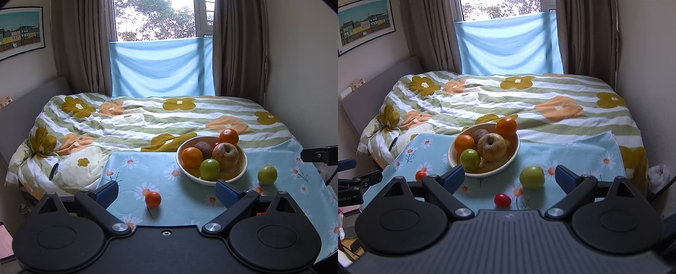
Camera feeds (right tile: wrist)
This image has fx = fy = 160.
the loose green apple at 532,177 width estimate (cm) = 5.4
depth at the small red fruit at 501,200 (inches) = 11.8
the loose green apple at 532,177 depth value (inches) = 12.3
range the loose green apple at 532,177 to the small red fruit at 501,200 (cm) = 8.0
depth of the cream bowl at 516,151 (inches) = 15.1
